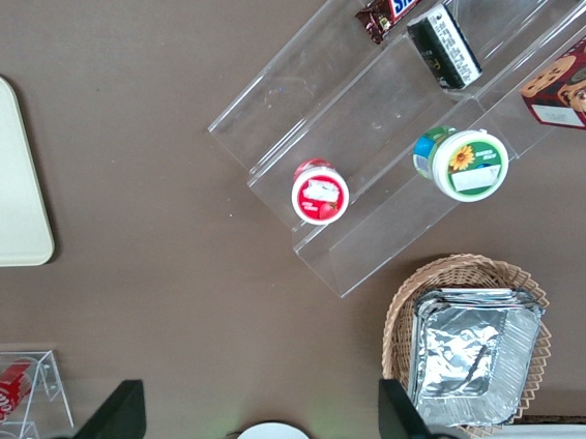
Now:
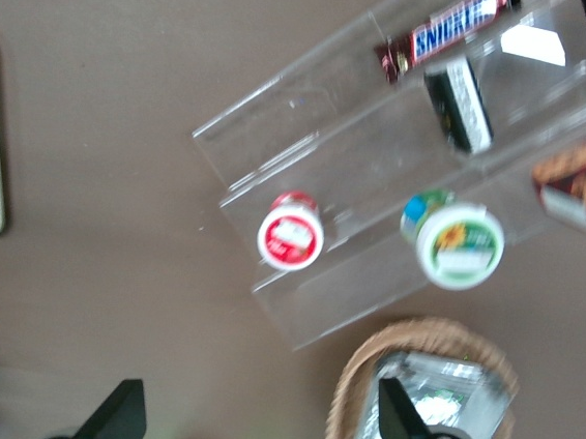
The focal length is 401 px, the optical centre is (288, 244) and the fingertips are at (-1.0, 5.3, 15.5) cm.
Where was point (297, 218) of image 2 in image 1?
[323, 177]
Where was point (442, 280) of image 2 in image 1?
[461, 196]
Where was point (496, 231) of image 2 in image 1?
[499, 144]
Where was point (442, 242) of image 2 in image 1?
[454, 164]
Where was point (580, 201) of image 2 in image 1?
[567, 103]
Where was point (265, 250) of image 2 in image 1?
[300, 211]
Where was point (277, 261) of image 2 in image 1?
[313, 218]
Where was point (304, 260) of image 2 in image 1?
[337, 212]
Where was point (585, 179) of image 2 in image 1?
[568, 83]
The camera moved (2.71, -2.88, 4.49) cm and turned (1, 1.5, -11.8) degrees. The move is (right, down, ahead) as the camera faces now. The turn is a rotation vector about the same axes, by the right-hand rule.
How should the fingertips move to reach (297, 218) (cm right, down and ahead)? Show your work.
Match in image 1: (323, 177)
Lens distortion: small
With the camera's turn undone = (323, 177) rotated by (-1, -1.5, 11.8) degrees = (325, 192)
Parallax in x = 325 - 297 = 28 px
Pixels from centre = 325 - 288 = 37 px
Depth = (focal length * move right - pixels from centre * move ahead) / parallax = (401 * 2.71 - 37 * 4.49) / 28 = (1086.71 - 166.13) / 28 = 920.58 / 28 = 32.9 cm
Right of the camera = (x - centre x) * depth / focal length = (297 - 288) * 32.9 / 401 = 0.7 cm
Down from the camera = (y - centre y) * depth / focal length = (218 - 244) * 32.9 / 401 = -2.1 cm
From the fingertips = (right, down, depth) - fingertips = (0.7, -2.1, 32.9) - (-1.0, 5.3, 15.5) = (1.7, -7.4, 17.4) cm
Would closing now pinch that exact spot? no
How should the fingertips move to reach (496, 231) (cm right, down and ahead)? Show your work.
Match in image 1: (499, 144)
Lens distortion: small
With the camera's turn undone = (499, 144) rotated by (-1, -1.5, 11.8) degrees = (500, 196)
Parallax in y = 196 - 231 = -35 px
Pixels from centre = 196 - 244 = -48 px
Depth = (focal length * move down - pixels from centre * move ahead) / parallax = (401 * (-2.88) - (-48) * 4.49) / (-35) = (-1154.88 - (-215.52)) / (-35) = -939.36 / (-35) = 26.8 cm
Right of the camera: about 14.1 cm
Down from the camera: about -0.9 cm
From the fingertips = (right, down, depth) - fingertips = (14.1, -0.9, 26.8) - (-1.0, 5.3, 15.5) = (15.1, -6.2, 11.3) cm
Would closing now pinch that exact spot? no
